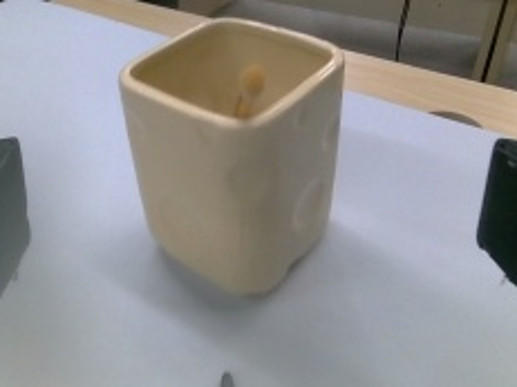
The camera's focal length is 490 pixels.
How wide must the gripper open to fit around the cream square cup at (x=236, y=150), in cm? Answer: 9.7 centimetres
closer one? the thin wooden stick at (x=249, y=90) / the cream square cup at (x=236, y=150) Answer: the cream square cup
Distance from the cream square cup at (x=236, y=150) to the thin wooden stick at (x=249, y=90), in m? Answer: 0.083 metres
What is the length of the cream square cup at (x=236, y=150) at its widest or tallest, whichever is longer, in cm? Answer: 13.8 centimetres
